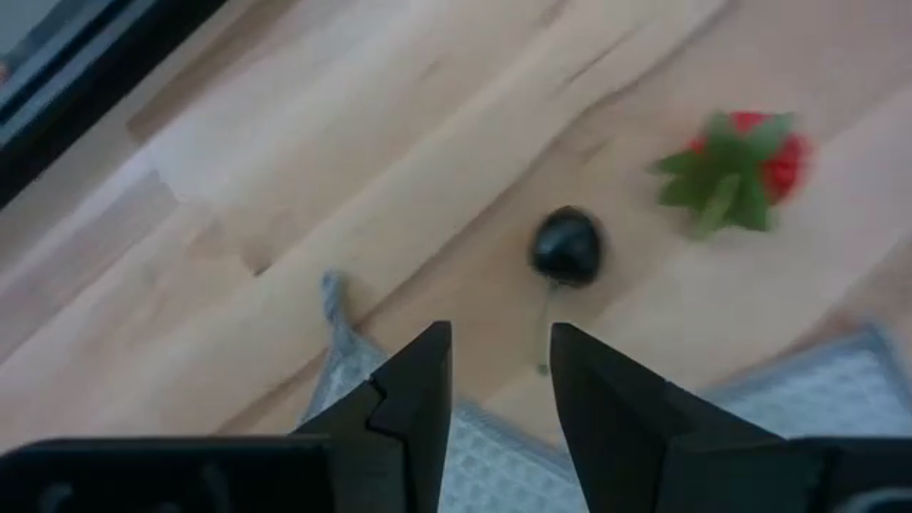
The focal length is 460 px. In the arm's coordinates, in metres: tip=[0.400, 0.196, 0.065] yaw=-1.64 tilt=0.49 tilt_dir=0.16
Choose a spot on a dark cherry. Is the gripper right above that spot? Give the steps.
Dark cherry: pixel (565, 251)
Spot straight below the gripper: (508, 334)
Offset right in the image: about 0.019 m
Offset up in the image: about 0.026 m
Image right, in the arm's axes = (cos(yaw), sin(yaw)) = (cos(-1.64), sin(-1.64)) = (-0.069, -0.998)
Image up, in the arm's axes = (-sin(yaw), cos(yaw)) = (0.998, -0.069)
Move = offset right * image right + offset up * image up = 0.019 * (-0.069, -0.998) + 0.026 * (0.998, -0.069) = (0.025, -0.021) m
New position = tip + move = (0.400, 0.196) + (0.025, -0.021) = (0.425, 0.175) m
Length of the move = sqrt(0.025^2 + (-0.021)^2) = 0.033 m
Lined up (within 0.02 m)? 0.033 >= 0.02, so no
